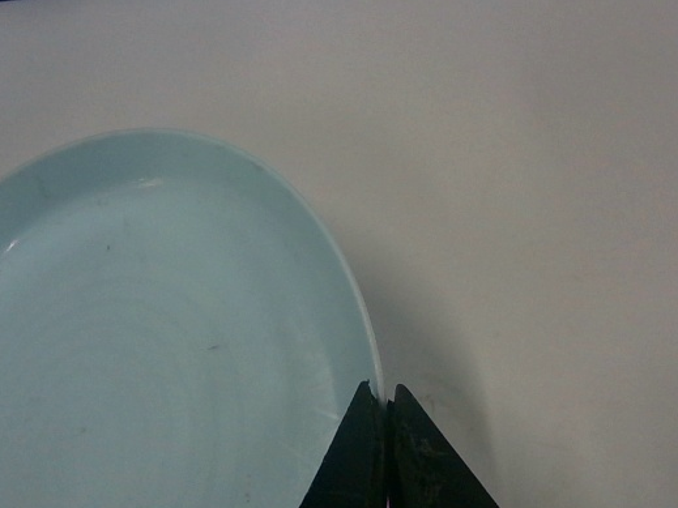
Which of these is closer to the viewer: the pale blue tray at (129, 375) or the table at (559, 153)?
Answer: The pale blue tray.
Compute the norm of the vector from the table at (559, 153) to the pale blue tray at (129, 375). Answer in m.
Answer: About 0.176 m.
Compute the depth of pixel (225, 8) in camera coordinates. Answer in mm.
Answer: About 287 mm.
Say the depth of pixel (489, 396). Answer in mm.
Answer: About 162 mm.
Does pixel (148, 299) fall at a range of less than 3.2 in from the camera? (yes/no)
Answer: No.
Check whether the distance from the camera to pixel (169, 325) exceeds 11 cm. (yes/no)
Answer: Yes.
